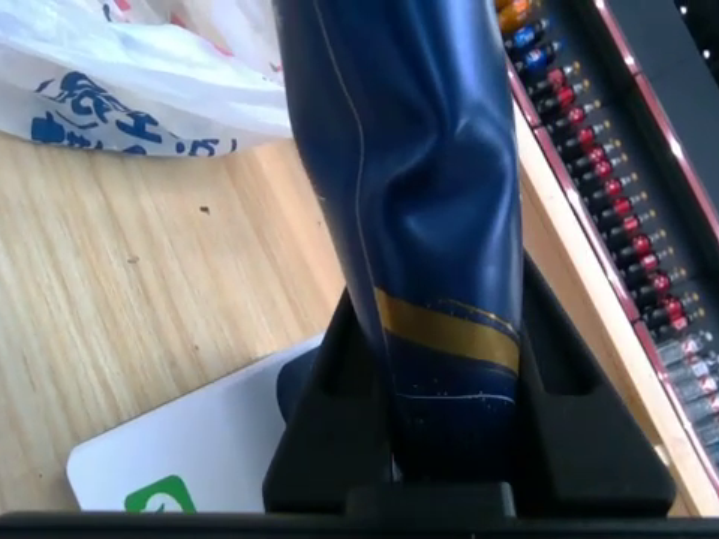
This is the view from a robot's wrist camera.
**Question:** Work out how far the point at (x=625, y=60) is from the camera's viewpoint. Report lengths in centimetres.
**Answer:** 170.3

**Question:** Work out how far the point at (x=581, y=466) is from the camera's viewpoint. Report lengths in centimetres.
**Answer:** 6.2

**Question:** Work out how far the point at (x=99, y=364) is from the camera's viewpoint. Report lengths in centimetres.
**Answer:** 16.4

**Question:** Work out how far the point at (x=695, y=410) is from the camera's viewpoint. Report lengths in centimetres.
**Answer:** 170.4

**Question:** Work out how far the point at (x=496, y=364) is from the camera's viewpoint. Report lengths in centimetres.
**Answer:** 6.9

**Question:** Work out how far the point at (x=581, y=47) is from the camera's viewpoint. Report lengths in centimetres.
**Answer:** 179.3

